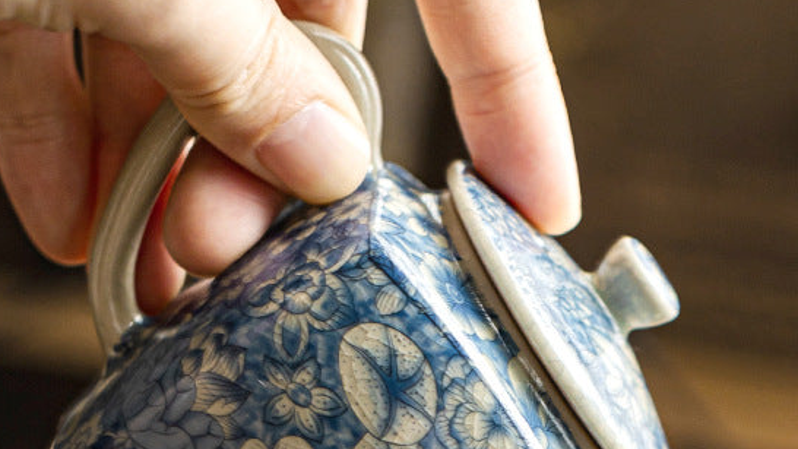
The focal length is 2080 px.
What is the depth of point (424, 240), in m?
0.295
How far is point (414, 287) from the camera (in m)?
0.286
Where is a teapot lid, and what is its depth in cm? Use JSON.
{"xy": [579, 326], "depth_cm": 30.0}
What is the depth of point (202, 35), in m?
0.294
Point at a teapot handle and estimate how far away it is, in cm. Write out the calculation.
Position in the image: (158, 168)
Edge pixels: (88, 271), (354, 48)
Span in the image = √((354 - 88)² + (271 - 48)²) = 347 px
True span ≈ 5.3 cm
Depth = focal length × true span / span in the image = 2080 × 5.3 / 347 = 31.8 cm
